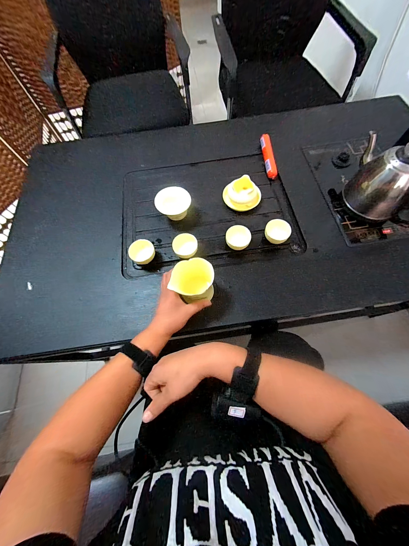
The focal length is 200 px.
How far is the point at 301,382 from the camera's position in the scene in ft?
0.912

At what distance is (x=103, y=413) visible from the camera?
29.8cm

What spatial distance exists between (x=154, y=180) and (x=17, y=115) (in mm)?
890

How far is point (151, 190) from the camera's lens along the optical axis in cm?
60.5

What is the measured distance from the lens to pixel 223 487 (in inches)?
8.70

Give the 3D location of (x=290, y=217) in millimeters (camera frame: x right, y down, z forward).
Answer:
(235, -150, 552)

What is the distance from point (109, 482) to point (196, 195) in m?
0.739

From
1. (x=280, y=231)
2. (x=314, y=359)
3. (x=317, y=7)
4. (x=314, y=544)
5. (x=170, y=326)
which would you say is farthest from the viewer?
(x=317, y=7)

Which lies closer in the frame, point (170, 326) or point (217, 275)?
point (170, 326)

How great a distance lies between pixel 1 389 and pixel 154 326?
3.219 ft

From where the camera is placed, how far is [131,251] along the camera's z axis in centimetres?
47.8

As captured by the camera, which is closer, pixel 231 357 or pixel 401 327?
pixel 231 357

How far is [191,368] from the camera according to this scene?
301 mm

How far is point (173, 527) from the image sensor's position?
187mm

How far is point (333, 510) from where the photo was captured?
0.182m

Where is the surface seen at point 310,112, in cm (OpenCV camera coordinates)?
(42.3, -64.0, 81.1)

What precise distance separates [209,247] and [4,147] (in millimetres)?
985

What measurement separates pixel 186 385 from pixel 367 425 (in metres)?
0.222

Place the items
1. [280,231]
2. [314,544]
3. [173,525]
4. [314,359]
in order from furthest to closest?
[280,231], [314,359], [173,525], [314,544]

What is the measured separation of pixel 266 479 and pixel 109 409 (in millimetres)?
227

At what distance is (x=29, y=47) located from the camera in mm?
982

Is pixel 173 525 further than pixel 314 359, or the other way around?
pixel 314 359

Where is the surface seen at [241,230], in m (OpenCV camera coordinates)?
(0.089, -0.101, 0.487)
